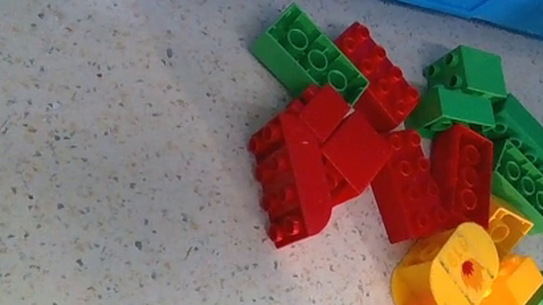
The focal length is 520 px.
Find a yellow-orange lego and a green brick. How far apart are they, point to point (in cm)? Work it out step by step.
Yellow-orange lego: at (444, 279), depth ~ 27.9 cm
Green brick: at (293, 49), depth ~ 28.5 cm
Gap in the image plane ~ 15.0 cm
Depth gap = 28.5 - 27.9 = 0.6 cm
Straight-line distance = sqrt(gap in the image plane**2 + depth gap**2) = sqrt(15.0**2 + 0.6**2) = 15.0 cm
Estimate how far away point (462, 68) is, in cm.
33.2
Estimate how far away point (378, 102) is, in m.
0.31
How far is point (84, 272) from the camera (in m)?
0.23
